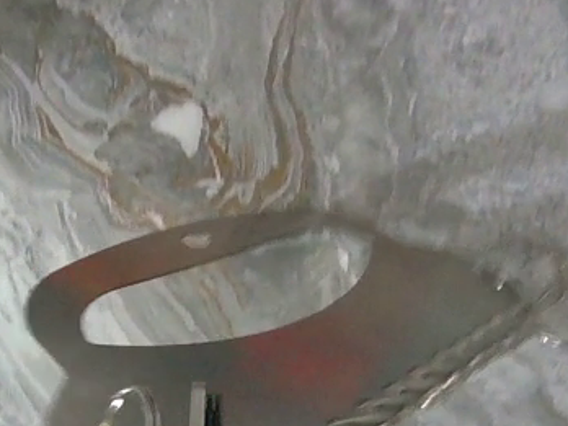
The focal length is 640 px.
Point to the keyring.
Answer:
(405,320)

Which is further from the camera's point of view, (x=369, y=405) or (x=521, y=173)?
(x=521, y=173)

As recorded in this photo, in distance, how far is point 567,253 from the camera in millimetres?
209

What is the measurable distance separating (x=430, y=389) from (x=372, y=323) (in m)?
0.026

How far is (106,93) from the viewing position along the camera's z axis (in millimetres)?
243

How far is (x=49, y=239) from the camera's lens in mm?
226

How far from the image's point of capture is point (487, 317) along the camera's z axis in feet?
0.671

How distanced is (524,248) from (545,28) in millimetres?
78

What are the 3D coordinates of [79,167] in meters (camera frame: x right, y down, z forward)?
(-0.077, -0.017, 0.234)

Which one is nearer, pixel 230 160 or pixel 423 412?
pixel 423 412

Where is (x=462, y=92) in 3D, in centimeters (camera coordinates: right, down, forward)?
(5.9, -4.0, 22.9)

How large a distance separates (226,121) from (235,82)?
1.6 centimetres

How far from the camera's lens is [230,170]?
228 millimetres

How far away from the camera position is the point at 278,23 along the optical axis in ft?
0.803

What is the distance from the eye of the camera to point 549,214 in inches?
8.40

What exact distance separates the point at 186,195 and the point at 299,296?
0.054 m

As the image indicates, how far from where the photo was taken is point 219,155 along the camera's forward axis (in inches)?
9.06

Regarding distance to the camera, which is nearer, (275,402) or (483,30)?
(275,402)
